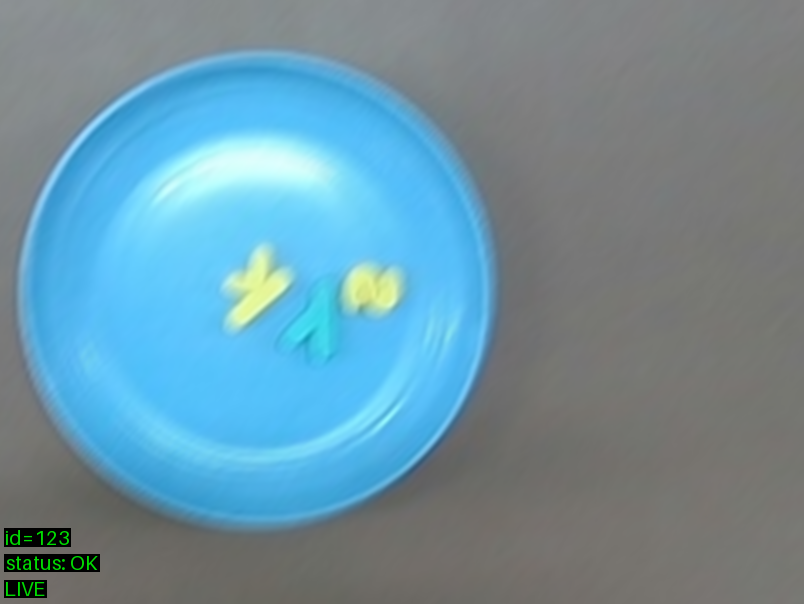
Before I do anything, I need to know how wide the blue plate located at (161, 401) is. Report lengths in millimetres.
approx. 199 millimetres
